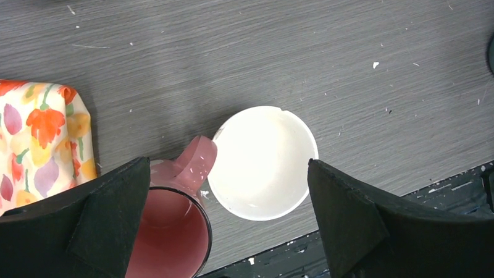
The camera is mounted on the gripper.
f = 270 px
Is the gripper's right side, from the camera's view, the side facing the pink cup?
No.
Would at least one of these be false in the camera view: 'the pink cup is left of the gripper', 'the gripper is right of the pink cup'?
No.
Which half, top or bottom, does the floral cloth at pixel <31, 144> occupy after the frame is given a three-quarter turn clockwise?
Bottom.
